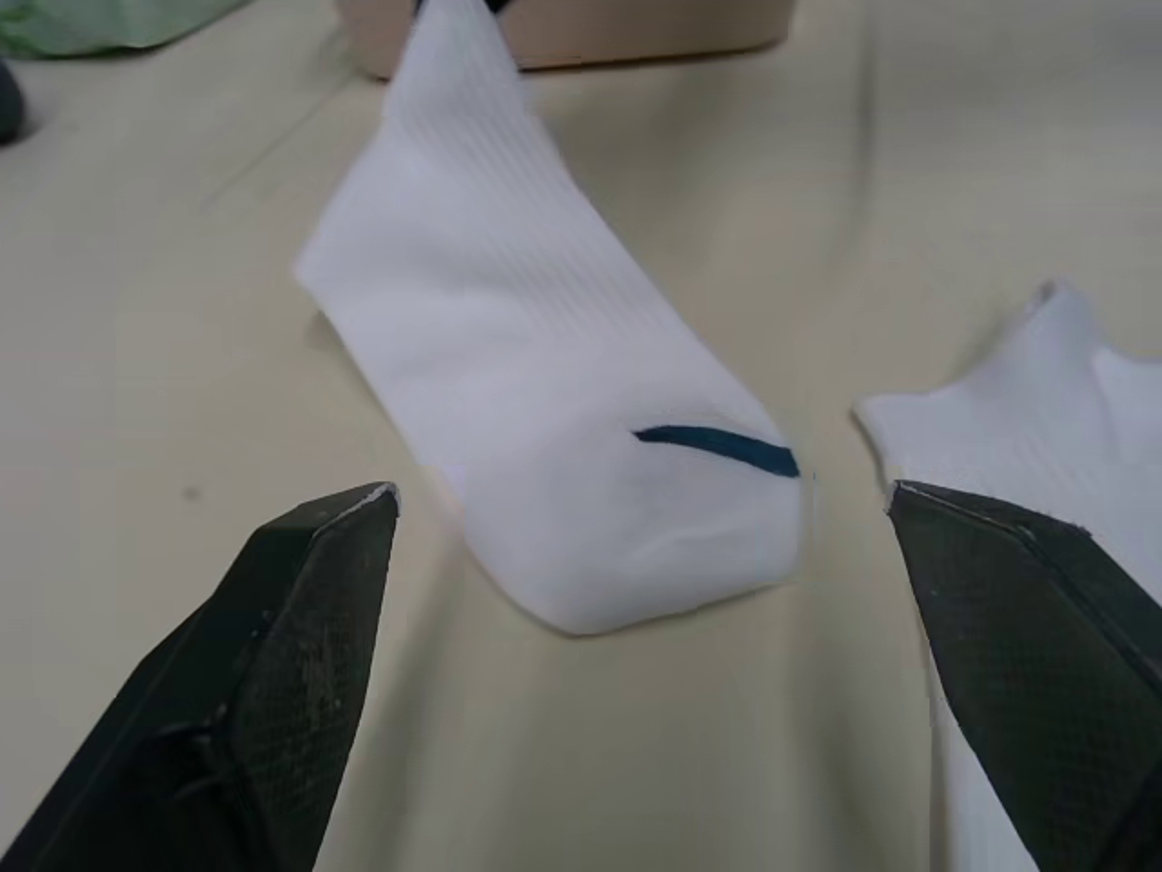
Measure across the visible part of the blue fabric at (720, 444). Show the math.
Actual span ~ 3.5 cm
Endpoints: (654, 428), (796, 464)
Span in the image = sqrt((796 - 654)**2 + (464 - 428)**2) = 146 px
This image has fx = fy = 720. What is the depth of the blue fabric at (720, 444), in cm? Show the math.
Depth = focal length * actual span / span in the image = 720 * 3.5 / 146 = 17.3 cm
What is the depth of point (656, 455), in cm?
17.3
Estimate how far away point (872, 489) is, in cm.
16.7
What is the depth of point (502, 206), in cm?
19.6
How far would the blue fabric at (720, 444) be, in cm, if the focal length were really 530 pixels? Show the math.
Depth = focal length * actual span / span in the image = 530 * 3.5 / 146 = 12.7 cm
